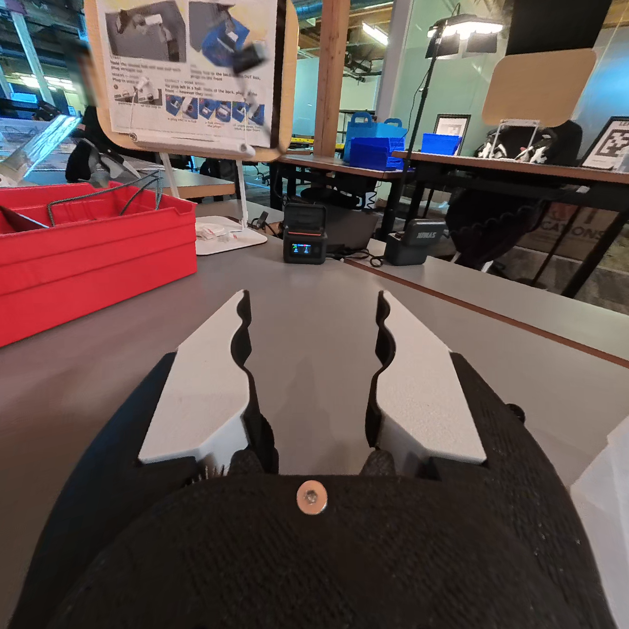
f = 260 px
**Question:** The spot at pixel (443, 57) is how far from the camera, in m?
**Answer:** 1.255 m

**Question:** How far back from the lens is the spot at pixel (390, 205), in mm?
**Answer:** 1937 mm

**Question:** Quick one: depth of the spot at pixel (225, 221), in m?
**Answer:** 0.638 m

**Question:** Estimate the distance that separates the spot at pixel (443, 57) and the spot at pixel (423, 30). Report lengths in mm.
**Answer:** 2652 mm

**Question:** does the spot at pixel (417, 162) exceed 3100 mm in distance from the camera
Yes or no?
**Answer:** no

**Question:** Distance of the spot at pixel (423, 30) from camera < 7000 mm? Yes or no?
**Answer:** yes

